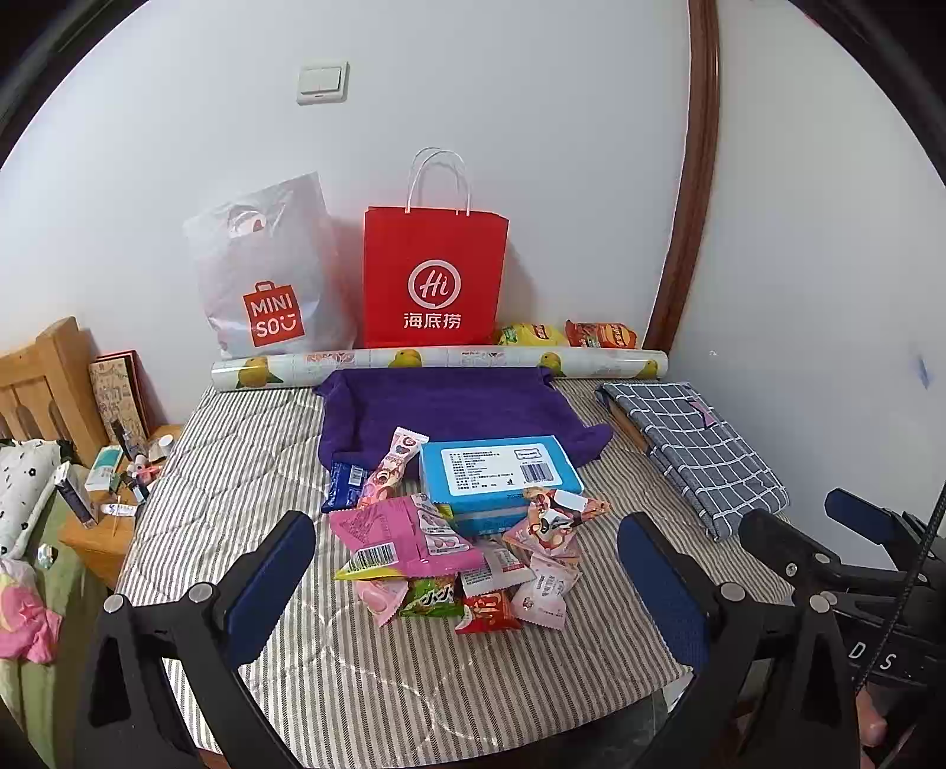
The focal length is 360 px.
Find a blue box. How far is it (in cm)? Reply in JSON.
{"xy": [480, 479], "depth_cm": 34.6}
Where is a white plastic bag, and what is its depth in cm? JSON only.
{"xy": [264, 249], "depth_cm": 42.3}
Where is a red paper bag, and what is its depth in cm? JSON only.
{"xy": [431, 262], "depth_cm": 53.5}
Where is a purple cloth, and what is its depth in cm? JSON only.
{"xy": [444, 404], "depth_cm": 54.8}
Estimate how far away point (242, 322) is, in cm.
48.9
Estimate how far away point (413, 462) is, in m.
0.398
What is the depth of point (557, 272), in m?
0.712
